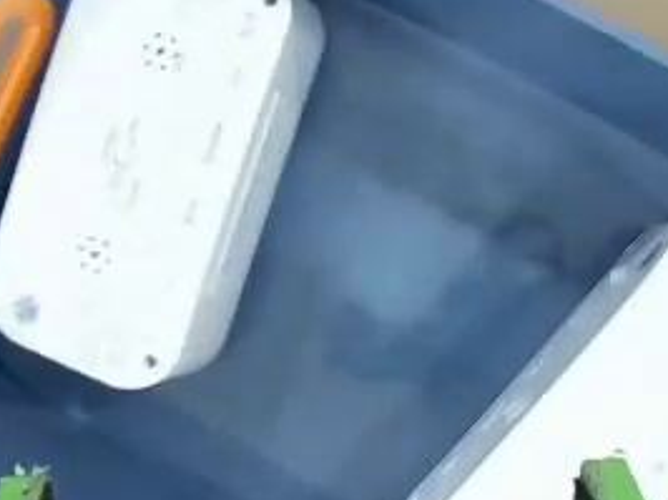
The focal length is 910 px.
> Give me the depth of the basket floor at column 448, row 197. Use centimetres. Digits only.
30.1
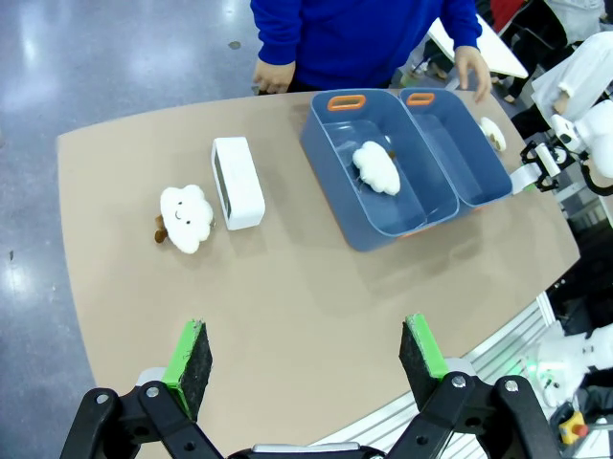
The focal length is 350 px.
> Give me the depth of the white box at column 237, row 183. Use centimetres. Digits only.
47.2
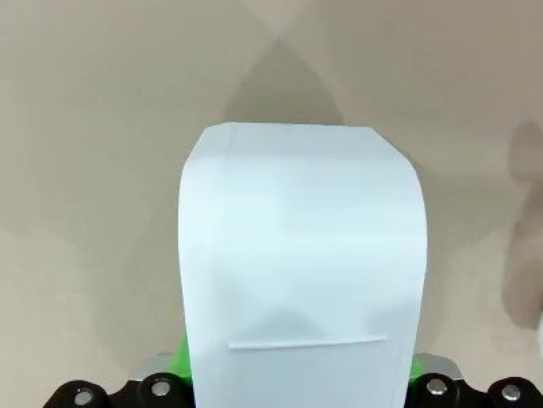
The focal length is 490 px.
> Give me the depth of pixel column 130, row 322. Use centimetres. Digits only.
17.5
